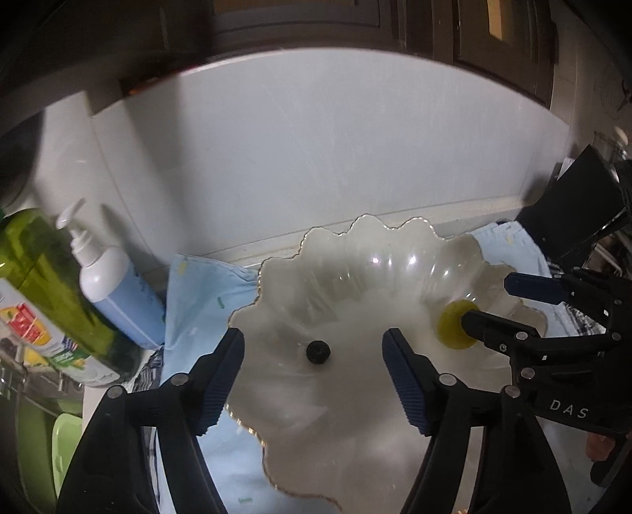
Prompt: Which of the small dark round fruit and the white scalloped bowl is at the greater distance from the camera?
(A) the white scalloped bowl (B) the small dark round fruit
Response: B

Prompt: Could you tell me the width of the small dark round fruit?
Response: 22 mm

